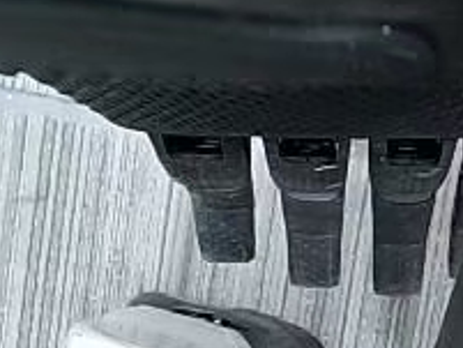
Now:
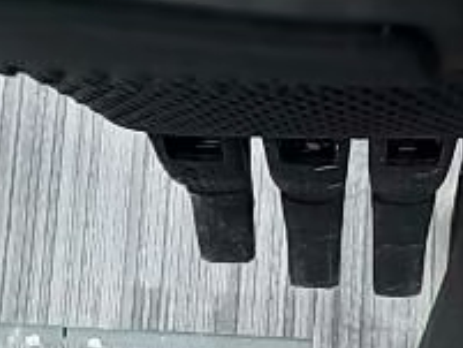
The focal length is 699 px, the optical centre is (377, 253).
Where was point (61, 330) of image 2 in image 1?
out of view
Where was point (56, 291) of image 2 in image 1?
out of view
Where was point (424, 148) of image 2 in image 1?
on the gripper
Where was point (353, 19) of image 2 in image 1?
on the gripper
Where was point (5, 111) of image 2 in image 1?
out of view
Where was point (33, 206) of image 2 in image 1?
out of view
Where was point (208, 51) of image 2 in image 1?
on the gripper
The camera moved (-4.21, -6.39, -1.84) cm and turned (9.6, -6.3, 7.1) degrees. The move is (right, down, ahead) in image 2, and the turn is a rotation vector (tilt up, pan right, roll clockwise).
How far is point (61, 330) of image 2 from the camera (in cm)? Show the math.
In image 1: out of view, so can't triangulate
Depth by eye ≈ 56.8 cm
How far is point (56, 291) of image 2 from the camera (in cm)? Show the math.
In image 1: out of view, so can't triangulate
Depth by eye ≈ 57.0 cm
